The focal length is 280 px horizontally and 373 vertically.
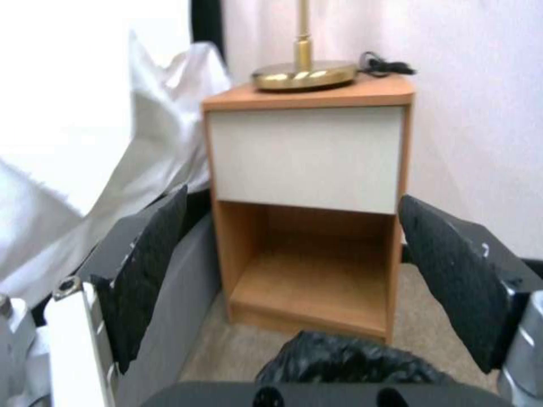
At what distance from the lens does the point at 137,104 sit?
0.359m

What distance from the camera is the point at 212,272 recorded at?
77.4 centimetres

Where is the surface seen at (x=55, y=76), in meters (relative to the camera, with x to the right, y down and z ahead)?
(-0.222, -0.098, 0.284)

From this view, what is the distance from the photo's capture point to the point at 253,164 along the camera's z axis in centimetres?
56.5

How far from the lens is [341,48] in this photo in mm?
664

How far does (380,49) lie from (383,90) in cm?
25.5

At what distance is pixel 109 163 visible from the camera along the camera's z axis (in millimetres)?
304

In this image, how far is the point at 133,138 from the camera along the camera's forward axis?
0.400 metres

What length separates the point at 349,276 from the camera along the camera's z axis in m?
0.730

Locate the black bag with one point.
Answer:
[339,362]

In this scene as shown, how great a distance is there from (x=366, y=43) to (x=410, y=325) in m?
0.530

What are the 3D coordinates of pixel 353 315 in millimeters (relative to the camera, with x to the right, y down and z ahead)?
(189, 193, 630)

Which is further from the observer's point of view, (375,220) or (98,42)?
(375,220)

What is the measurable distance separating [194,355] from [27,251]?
0.452m

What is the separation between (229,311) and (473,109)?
2.250 feet

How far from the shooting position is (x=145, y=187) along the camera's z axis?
1.410 feet

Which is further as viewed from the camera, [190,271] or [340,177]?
[190,271]

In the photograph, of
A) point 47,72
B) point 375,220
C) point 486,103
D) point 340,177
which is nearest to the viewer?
point 47,72
